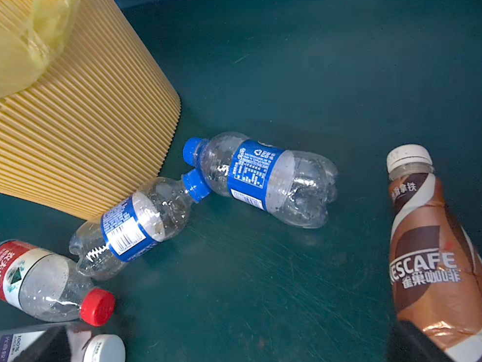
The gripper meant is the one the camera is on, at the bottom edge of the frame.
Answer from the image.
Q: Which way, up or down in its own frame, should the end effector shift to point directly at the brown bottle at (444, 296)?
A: Go down.
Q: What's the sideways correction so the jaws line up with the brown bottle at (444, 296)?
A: Maybe 14.0cm to the right.
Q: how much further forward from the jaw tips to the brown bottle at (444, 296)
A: Approx. 8.0cm.
